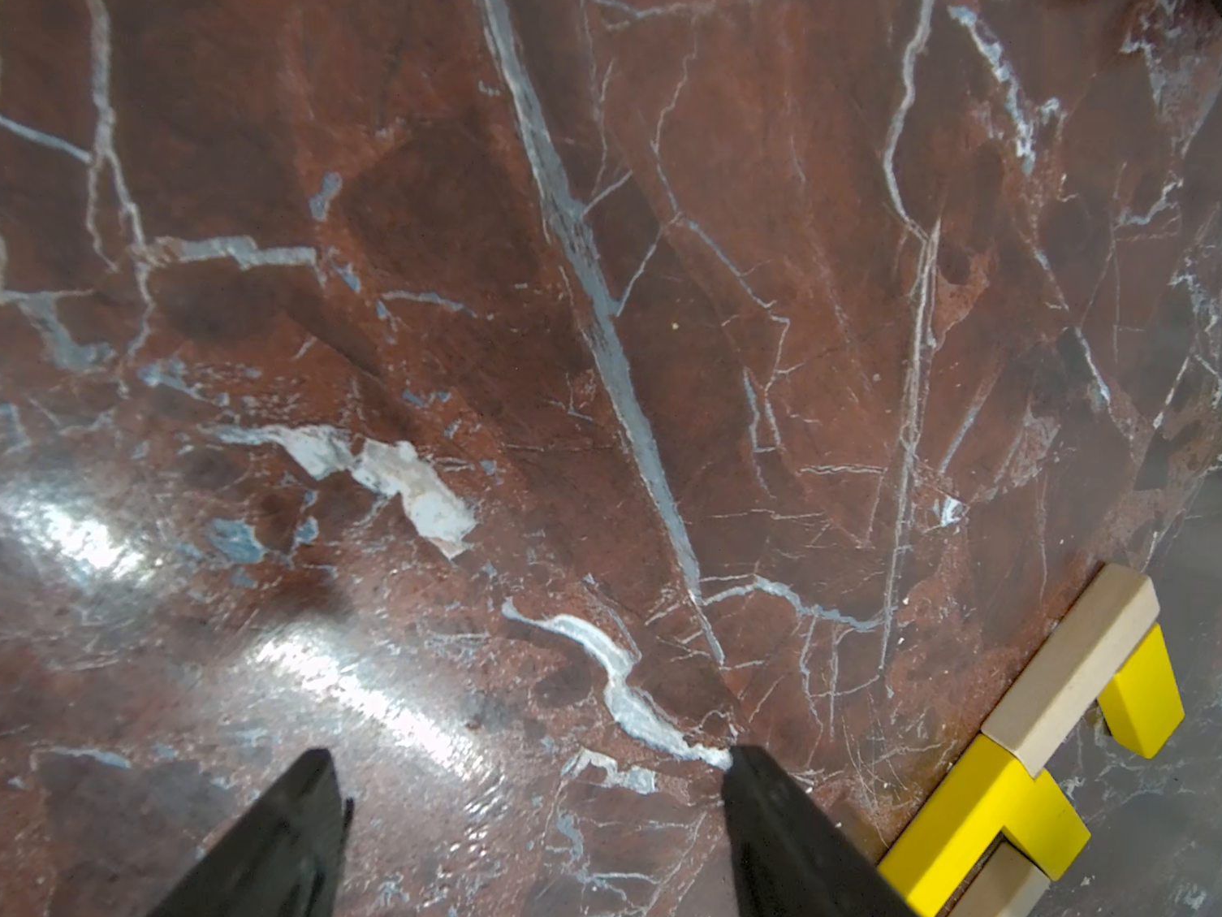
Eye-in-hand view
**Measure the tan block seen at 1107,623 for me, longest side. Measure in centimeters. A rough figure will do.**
9 cm.

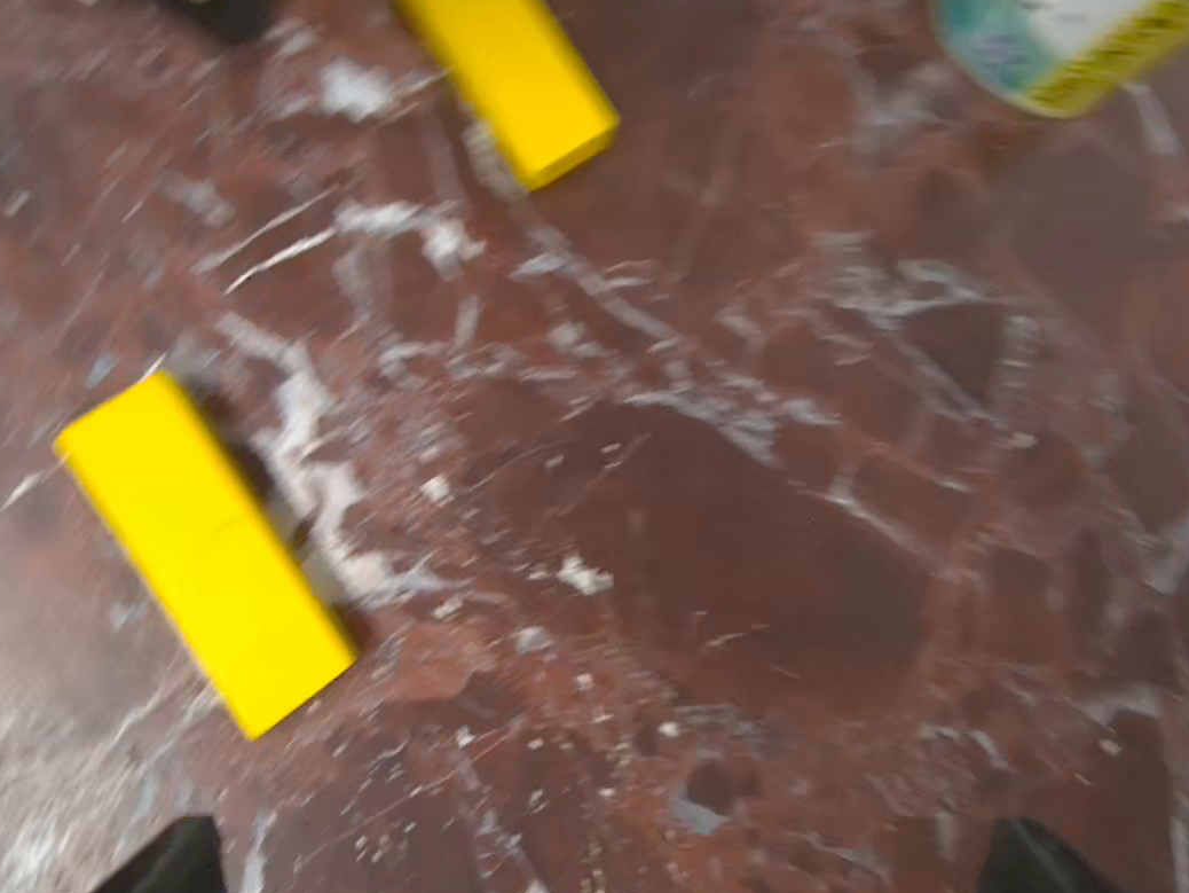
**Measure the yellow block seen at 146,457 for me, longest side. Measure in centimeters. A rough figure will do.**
9 cm.

